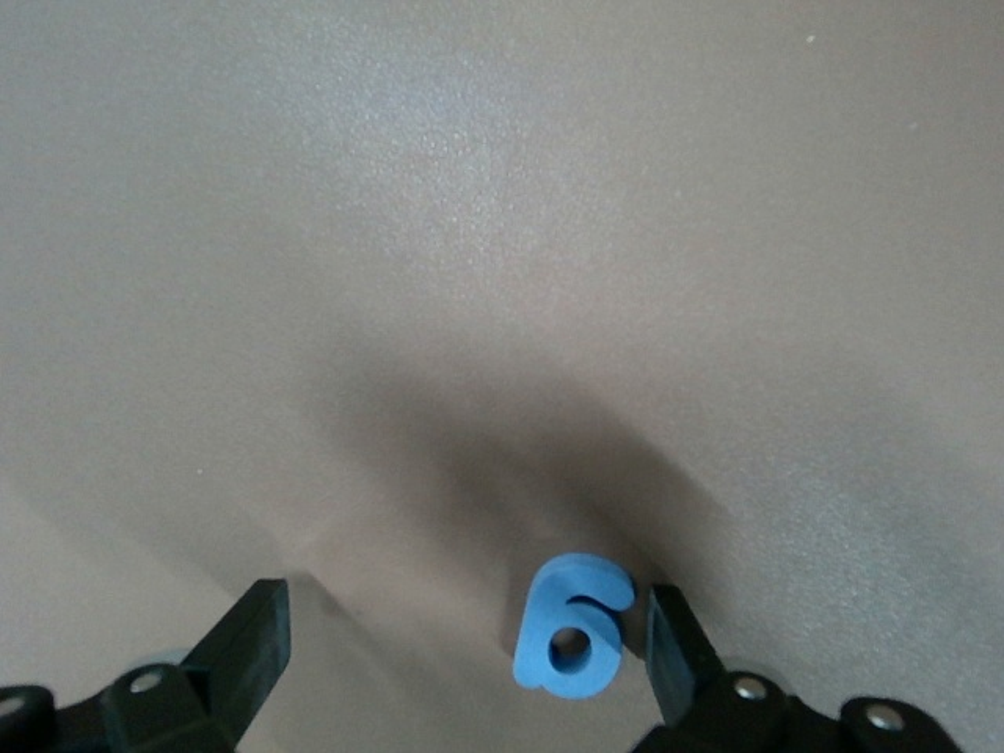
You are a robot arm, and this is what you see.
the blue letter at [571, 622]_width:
2.4 cm
